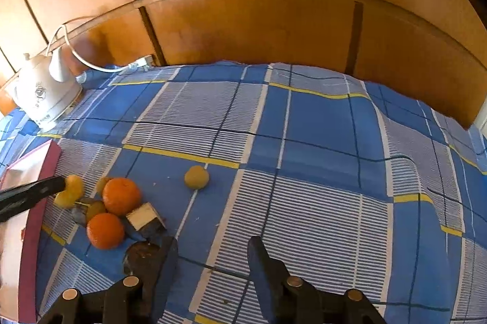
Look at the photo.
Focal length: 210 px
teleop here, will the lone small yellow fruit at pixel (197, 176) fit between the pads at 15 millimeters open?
no
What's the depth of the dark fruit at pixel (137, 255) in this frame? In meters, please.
roughly 0.17 meters
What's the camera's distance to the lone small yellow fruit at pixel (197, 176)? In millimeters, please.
roughly 210 millimeters
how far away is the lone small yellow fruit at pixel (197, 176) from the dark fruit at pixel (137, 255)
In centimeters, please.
roughly 10 centimeters
